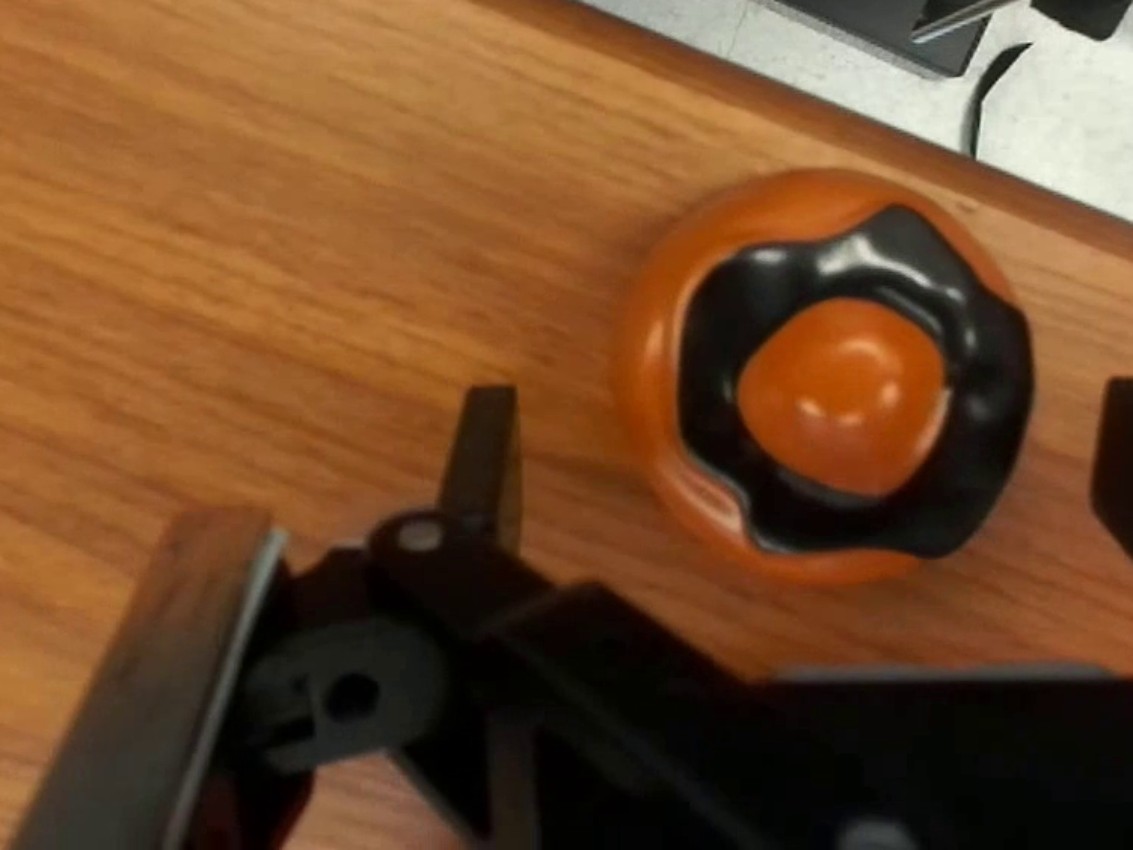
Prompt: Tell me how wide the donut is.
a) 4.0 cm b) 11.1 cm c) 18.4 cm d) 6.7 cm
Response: d) 6.7 cm

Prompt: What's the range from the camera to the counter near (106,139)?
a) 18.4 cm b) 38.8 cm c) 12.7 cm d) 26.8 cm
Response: a) 18.4 cm

